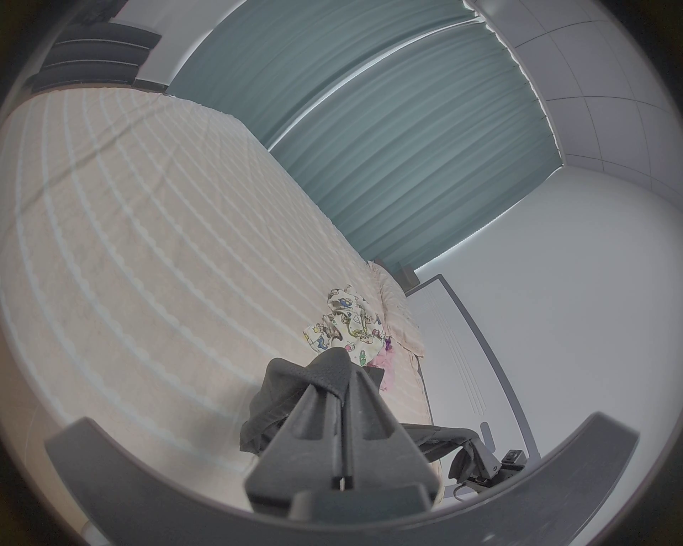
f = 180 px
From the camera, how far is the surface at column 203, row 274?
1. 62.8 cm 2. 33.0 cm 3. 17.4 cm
2

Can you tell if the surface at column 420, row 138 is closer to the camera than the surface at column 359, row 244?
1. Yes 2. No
1

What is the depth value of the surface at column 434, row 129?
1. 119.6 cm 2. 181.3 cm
1

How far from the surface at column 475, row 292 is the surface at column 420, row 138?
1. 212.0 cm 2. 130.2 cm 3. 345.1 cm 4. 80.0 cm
2

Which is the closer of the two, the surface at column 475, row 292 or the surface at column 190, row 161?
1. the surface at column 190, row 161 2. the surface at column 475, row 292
1

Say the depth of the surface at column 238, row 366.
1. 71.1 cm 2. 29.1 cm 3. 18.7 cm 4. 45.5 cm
2

